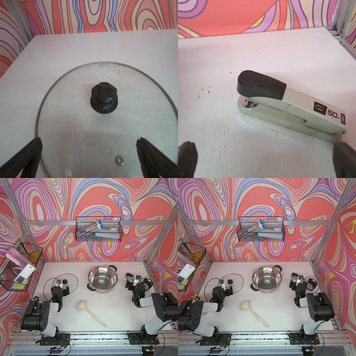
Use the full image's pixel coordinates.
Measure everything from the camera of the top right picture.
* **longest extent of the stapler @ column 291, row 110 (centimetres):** 15
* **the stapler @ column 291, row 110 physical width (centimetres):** 5
